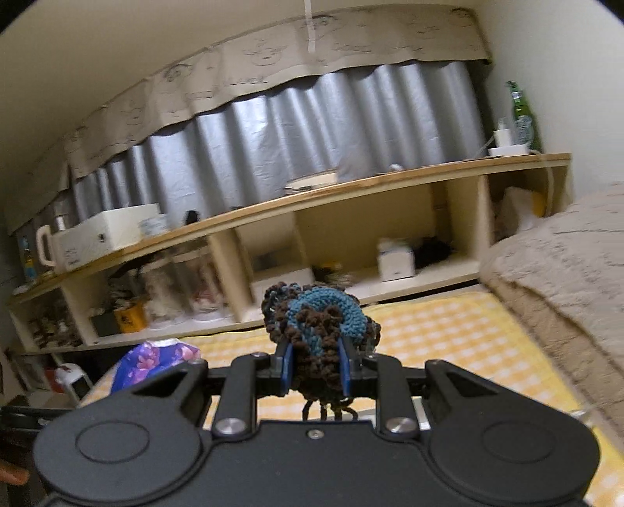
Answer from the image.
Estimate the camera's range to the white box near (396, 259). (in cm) 77 cm
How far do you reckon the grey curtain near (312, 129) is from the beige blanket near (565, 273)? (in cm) 85 cm
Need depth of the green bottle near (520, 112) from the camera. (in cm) 67 cm
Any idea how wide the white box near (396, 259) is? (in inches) 4 in
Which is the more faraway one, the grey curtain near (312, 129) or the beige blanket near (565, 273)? the grey curtain
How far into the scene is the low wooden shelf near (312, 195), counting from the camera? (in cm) 65 cm
